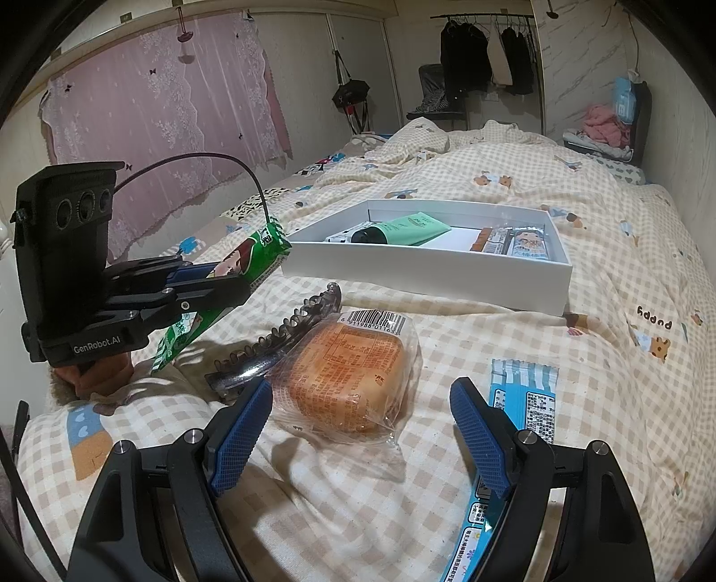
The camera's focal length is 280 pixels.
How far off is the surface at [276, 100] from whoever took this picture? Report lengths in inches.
54.1 in
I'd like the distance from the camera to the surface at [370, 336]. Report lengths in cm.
14.5 cm
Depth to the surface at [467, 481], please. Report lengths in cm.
9.6 cm
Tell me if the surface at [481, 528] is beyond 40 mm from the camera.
Yes
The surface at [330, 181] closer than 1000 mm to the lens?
Yes
